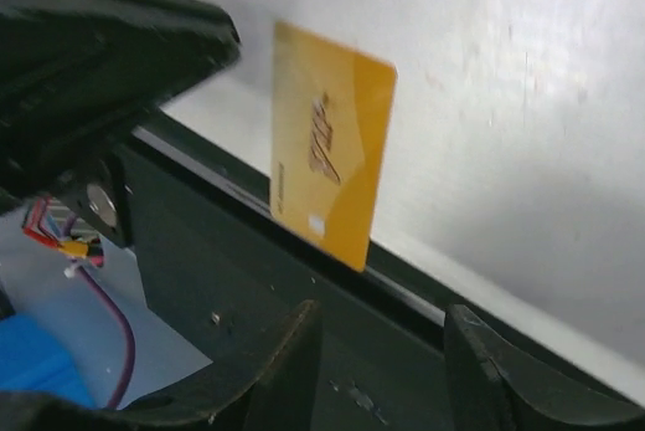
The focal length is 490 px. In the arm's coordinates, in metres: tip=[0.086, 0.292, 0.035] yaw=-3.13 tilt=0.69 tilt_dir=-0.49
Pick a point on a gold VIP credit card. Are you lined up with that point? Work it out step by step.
Gold VIP credit card: at (333, 90)
Where the gripper would land, going straight down: (441, 260)
Error right in the picture ~ -0.046 m
Error up in the picture ~ 0.053 m
Picture right, in the arm's axes = (cos(yaw), sin(yaw)) = (cos(-3.13), sin(-3.13)) = (-1.000, -0.012)
Picture up, in the arm's axes = (-sin(yaw), cos(yaw)) = (0.012, -1.000)
Move = error right * picture right + error up * picture up = -0.046 * (-1.000, -0.012) + 0.053 * (0.012, -1.000) = (0.047, -0.052) m
Goal = tip + move = (0.086, 0.292) + (0.047, -0.052) = (0.133, 0.240) m
Distance to move = sqrt(0.047**2 + (-0.052)**2) = 0.070 m
Lined up (within 0.02 m)? 0.070 >= 0.02, so no
